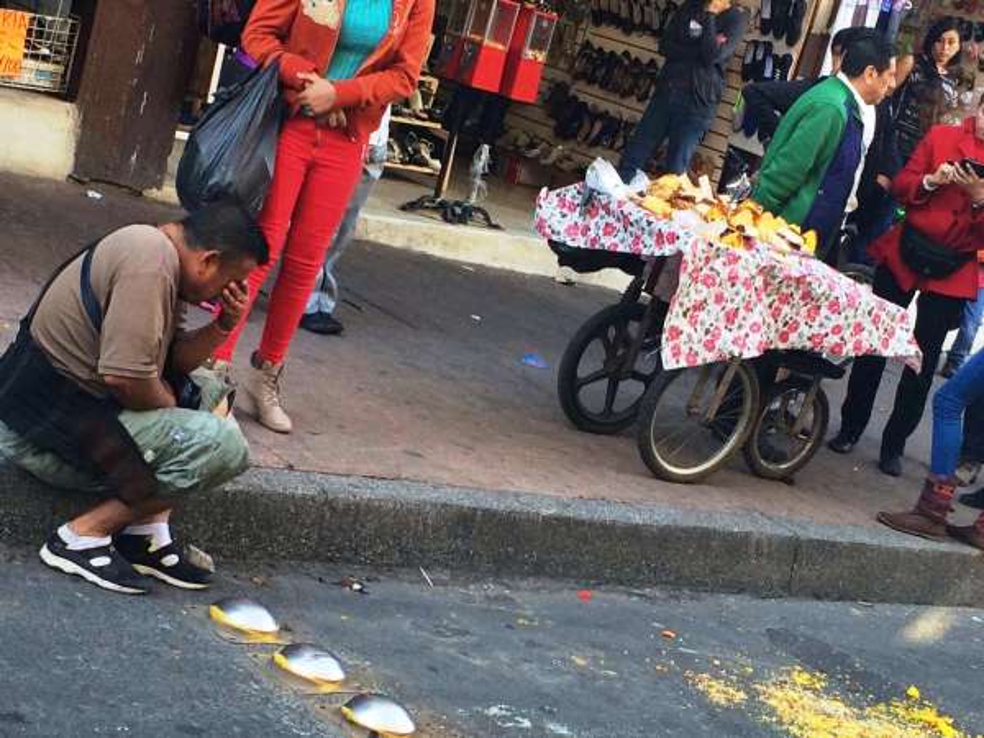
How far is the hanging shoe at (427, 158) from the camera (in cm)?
1176.2
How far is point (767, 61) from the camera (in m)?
12.414
